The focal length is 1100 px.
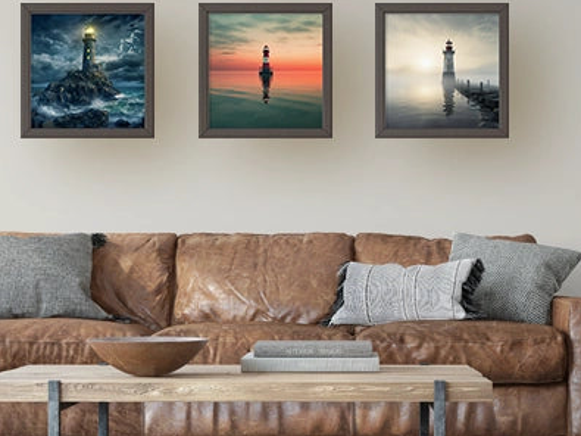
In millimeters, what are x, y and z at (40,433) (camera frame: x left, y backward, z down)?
(909, -4102, 784)

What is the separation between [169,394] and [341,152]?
7.78 ft

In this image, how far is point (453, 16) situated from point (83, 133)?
175cm

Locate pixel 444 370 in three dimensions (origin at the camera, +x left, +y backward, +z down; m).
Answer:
(-0.46, -3.29, 0.45)

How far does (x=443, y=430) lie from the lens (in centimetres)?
305

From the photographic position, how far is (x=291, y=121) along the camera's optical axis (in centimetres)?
502

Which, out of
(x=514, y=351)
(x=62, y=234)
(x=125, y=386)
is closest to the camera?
(x=125, y=386)

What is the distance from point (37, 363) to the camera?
161 inches

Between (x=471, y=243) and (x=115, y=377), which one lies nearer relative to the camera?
(x=115, y=377)

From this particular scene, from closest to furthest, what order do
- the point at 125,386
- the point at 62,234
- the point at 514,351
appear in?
the point at 125,386 → the point at 514,351 → the point at 62,234

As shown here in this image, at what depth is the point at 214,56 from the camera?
199 inches

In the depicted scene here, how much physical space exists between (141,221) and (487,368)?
6.24 feet

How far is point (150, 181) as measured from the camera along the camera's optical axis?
516 cm

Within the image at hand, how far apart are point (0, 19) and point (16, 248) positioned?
1249mm

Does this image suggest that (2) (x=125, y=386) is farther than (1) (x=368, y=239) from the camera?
No

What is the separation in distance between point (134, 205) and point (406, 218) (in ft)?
4.14

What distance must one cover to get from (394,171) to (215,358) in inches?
58.5

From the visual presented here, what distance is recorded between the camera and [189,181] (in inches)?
203

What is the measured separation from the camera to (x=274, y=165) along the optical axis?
16.9ft

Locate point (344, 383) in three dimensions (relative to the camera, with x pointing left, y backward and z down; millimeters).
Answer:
(-145, -2941, 439)

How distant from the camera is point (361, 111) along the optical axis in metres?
5.12

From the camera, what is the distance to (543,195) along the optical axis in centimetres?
507

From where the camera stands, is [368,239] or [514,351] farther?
[368,239]
